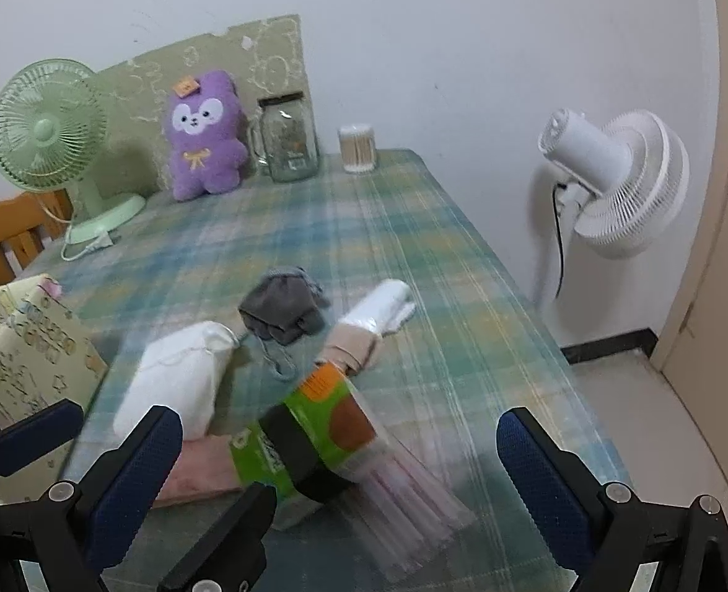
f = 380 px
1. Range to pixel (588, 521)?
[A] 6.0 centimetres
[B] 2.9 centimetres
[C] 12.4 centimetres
[A]
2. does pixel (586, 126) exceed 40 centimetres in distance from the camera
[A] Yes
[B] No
[A]
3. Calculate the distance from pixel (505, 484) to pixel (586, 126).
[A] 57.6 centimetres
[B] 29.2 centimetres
[A]
